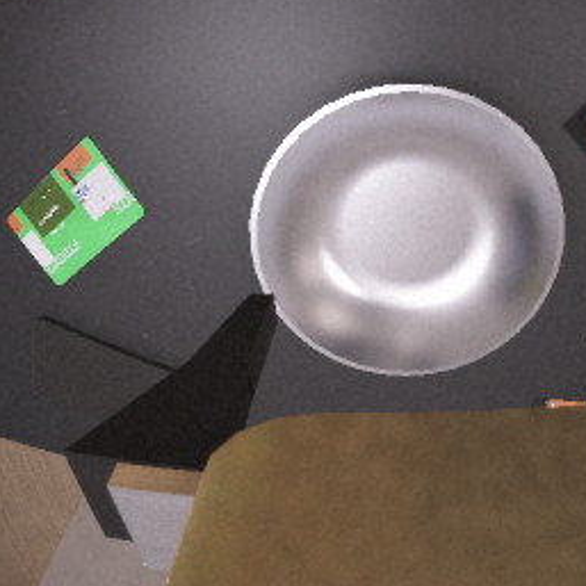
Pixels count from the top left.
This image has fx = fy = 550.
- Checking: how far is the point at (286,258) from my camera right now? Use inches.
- 11in or so.
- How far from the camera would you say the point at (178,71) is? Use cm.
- Somewhere near 25cm.
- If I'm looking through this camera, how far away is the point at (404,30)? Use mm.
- Maybe 227mm.
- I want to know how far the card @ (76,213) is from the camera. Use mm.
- It's 299mm away.
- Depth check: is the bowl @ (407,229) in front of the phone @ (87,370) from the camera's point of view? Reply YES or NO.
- YES
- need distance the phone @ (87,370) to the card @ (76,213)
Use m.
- The distance is about 0.11m.
